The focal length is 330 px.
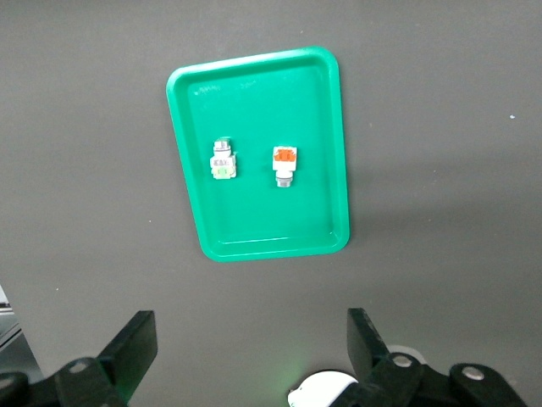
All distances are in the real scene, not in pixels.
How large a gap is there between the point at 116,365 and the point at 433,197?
552 millimetres

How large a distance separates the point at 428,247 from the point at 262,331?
1.195ft

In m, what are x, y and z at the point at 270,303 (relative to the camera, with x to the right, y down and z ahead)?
(-0.006, 0.193, 0.654)

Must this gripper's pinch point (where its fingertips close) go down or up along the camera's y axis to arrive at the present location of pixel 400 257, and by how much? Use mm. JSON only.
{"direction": "down", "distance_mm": 29}

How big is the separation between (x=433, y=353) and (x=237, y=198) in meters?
0.50

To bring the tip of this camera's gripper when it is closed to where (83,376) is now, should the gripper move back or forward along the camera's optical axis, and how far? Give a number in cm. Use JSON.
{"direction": "back", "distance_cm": 6.4}

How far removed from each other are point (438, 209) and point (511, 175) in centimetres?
12.2

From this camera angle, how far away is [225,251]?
1.978ft

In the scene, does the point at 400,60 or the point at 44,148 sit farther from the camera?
the point at 44,148

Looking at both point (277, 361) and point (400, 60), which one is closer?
point (400, 60)

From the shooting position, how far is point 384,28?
0.48 meters

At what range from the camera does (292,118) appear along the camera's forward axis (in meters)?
0.53

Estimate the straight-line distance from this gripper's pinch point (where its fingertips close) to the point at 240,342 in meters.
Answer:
0.58

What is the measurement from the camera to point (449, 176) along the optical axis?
0.54m

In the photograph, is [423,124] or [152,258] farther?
[152,258]

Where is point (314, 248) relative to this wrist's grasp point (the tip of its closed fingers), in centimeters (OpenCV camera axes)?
(8.2, 1.1, 41.3)

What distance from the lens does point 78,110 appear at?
55.8cm

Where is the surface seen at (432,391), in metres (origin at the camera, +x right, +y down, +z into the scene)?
(0.048, 0.056, 0.099)

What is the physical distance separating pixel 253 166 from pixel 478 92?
14.51 inches

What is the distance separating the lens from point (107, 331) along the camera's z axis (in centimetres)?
71.5

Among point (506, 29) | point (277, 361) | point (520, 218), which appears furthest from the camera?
point (277, 361)

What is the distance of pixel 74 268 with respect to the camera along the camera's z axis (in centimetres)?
66.6

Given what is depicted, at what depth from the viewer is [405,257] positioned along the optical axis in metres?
0.60

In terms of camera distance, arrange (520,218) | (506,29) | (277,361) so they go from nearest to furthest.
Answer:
(506,29) < (520,218) < (277,361)

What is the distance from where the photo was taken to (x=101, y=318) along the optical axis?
2.309ft

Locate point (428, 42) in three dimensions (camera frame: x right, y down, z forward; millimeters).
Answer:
(229, -242, 479)

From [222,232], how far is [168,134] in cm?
19.7
